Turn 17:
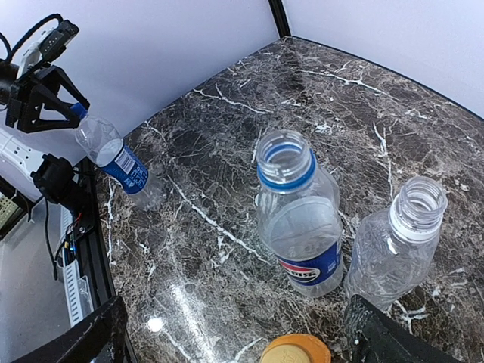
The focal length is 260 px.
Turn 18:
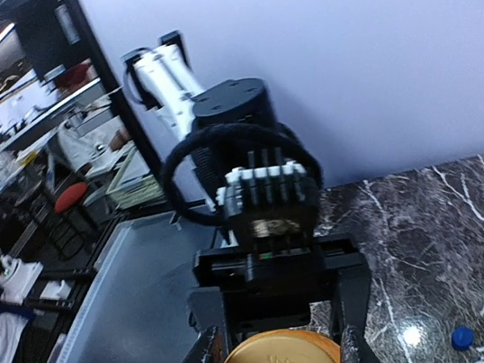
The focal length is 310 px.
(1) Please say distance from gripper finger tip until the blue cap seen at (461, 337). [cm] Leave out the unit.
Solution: 37.2
